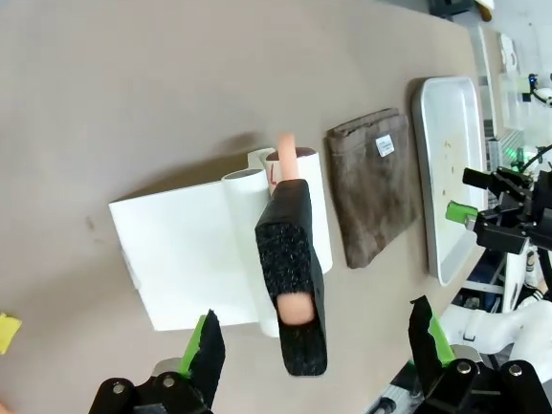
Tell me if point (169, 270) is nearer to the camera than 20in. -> Yep
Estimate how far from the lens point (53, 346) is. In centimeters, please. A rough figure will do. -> Around 19cm.
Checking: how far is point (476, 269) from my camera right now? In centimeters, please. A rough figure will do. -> 195cm or so.
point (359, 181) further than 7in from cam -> Yep
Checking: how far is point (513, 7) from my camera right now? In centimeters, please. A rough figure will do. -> It's about 235cm away.
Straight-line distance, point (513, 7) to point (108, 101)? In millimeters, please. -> I get 3666mm.
